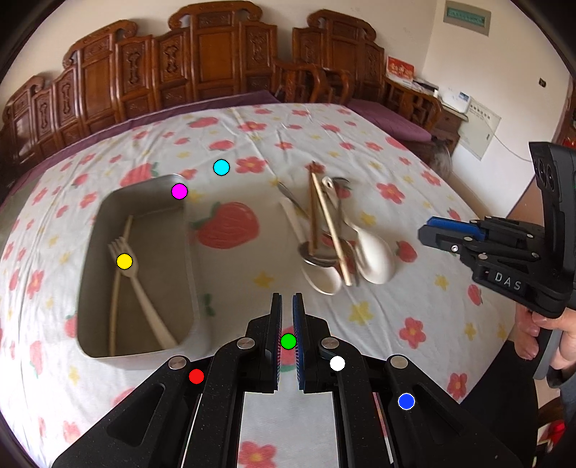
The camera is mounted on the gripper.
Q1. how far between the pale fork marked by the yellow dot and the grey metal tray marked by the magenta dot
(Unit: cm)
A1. That's roughly 11.3 cm.

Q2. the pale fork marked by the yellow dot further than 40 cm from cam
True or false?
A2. False

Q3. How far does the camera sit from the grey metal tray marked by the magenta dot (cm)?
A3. About 25.5 cm.

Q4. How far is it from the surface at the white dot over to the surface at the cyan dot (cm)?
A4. Estimated: 35.0 cm.

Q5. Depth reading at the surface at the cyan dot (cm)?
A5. About 34.5 cm.

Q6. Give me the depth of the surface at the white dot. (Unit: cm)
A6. I'd say 6.9 cm.

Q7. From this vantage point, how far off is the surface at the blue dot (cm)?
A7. About 4.4 cm.

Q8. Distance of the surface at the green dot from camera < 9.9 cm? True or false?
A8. False

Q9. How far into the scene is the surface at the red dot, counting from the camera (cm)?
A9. Roughly 6.6 cm.

